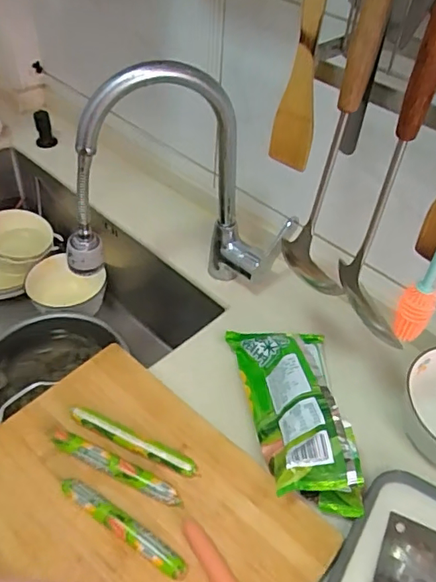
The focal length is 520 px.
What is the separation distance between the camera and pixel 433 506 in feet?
1.817

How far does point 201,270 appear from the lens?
821 mm

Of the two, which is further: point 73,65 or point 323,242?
point 73,65

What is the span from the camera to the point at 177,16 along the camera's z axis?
2.587 ft

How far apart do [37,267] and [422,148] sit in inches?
29.66

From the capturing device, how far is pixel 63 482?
0.539 metres

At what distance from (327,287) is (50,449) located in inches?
13.96

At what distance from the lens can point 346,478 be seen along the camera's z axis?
52.3 cm

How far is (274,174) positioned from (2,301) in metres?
0.602

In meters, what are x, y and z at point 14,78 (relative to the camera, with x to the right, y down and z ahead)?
(-0.445, -0.465, 1.124)

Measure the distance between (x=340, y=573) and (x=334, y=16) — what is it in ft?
1.804

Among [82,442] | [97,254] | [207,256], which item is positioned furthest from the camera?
[207,256]

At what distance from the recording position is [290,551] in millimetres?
516

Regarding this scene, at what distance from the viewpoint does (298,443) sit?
0.542m

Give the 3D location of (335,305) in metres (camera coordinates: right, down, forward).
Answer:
(0.167, 0.020, 0.728)

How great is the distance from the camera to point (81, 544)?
0.522 meters

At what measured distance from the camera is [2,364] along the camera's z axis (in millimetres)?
890

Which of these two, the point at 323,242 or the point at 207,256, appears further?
the point at 207,256

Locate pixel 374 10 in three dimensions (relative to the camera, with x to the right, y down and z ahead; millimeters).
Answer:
(117, -210, 376)

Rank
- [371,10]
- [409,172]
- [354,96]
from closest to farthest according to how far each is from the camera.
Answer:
[371,10] → [354,96] → [409,172]

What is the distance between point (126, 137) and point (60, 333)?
37.9cm

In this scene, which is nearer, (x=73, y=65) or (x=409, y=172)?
(x=409, y=172)

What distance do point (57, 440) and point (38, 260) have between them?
553 mm
